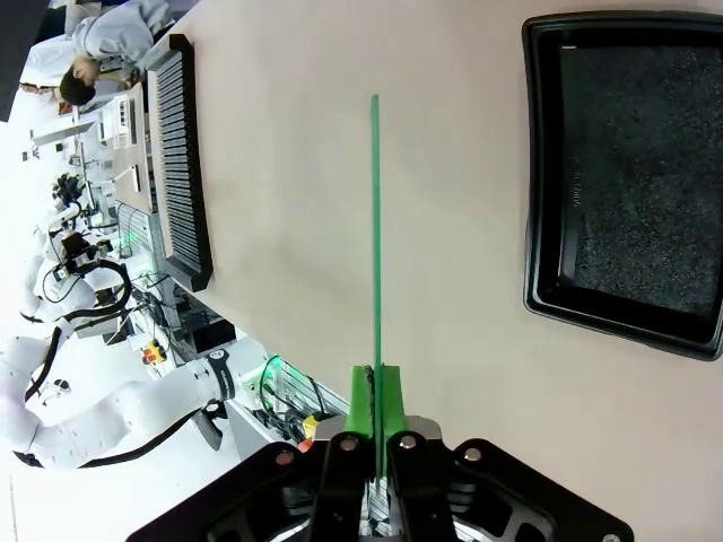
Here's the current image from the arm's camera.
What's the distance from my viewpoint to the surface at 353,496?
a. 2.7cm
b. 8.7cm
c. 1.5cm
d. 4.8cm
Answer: b
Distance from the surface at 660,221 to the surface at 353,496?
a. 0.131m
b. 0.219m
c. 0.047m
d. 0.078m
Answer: b
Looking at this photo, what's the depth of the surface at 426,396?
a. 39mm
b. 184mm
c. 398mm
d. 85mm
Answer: c
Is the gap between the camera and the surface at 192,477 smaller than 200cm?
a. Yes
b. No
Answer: b
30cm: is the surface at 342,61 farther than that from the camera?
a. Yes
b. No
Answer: a
